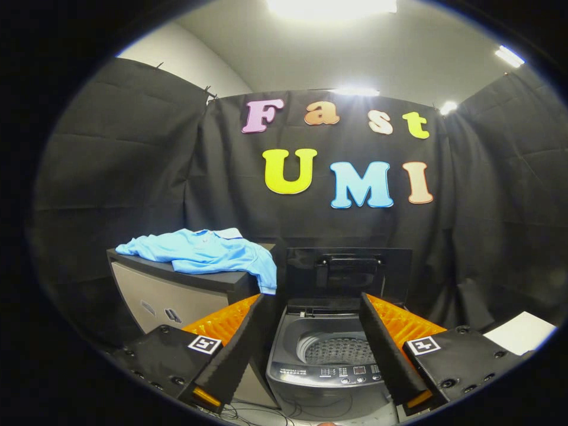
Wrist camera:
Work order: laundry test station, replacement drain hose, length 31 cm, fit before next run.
[request] Of the spot at pixel (394, 239) and the spot at pixel (239, 225), which is a longer way from the camera? Answer in a sentence.
[reply] Depth comparison of the spot at pixel (394, 239) and the spot at pixel (239, 225): the farther is the spot at pixel (239, 225).
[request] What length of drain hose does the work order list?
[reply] 31 cm
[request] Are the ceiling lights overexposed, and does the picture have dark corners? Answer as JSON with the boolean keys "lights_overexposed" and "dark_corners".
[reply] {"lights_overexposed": true, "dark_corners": true}
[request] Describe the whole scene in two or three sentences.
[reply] A gripper with two orange and black fingers faces a top-loading washing machine with its lid open. To the left, a light blue garment lies on top of a cabinet. Black curtains hang behind, with colourful letters spelling "Fast UMI".
[request] How far apart, point to point, are the light blue polo shirt at (204, 252) and the grey cabinet at (171, 295)? [millimetres] Answer in a sentence.
[reply] The light blue polo shirt at (204, 252) and the grey cabinet at (171, 295) sit about 134 millimeters from each other.
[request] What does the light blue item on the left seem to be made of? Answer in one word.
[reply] Fabric
[request] In terms of depth, which comes first from the camera: the dark grey top-loading washing machine at (325, 354) or the grey cabinet at (171, 295)? Answer in a sentence.
[reply] Out of the dark grey top-loading washing machine at (325, 354) and the grey cabinet at (171, 295), closest to the camera is the grey cabinet.
